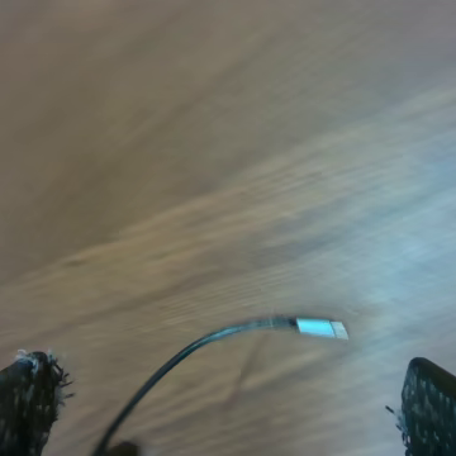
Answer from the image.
Operator: In a straight line, how far is the silver-tipped plug from the fingertips? (Unit: metres) A rough figure will do. Tell me briefly.
Robot: Around 0.24 m to the silver-tipped plug.
